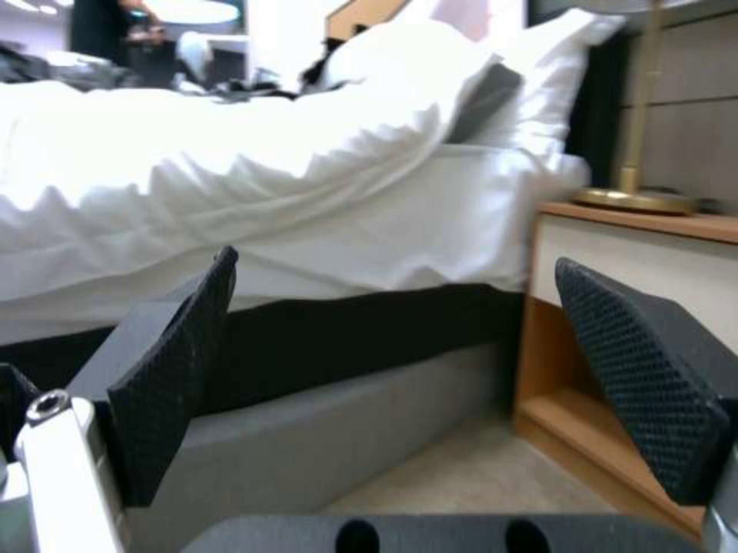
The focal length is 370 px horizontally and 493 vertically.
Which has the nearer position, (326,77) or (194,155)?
(194,155)

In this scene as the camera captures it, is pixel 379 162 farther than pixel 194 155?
Yes

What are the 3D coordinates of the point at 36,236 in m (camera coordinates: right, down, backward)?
(-0.327, -0.034, -0.366)

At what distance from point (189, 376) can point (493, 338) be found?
90.4 cm

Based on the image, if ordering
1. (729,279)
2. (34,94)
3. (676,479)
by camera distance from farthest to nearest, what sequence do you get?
1. (729,279)
2. (34,94)
3. (676,479)

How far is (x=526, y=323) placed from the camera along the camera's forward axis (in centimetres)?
88.8

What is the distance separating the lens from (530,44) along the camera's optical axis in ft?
3.13

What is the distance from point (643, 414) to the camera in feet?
0.28

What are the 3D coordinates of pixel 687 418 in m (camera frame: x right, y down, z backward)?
(0.064, 0.021, -0.074)

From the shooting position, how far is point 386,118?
0.61m

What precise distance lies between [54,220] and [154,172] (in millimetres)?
98

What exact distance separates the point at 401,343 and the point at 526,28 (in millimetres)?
750

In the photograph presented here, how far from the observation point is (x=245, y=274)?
1.760 ft

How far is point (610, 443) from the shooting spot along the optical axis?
793mm

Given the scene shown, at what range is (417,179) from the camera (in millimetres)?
681

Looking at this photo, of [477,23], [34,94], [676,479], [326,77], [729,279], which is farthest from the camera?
[477,23]

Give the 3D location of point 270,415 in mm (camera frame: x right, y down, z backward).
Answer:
(-152, 157, -584)

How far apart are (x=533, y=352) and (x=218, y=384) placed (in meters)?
0.73

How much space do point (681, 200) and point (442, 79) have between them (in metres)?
0.50

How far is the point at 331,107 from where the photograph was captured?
1.869ft

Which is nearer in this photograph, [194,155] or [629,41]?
[194,155]

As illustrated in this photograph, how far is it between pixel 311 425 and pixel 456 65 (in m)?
0.58

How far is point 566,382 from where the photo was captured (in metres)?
1.00
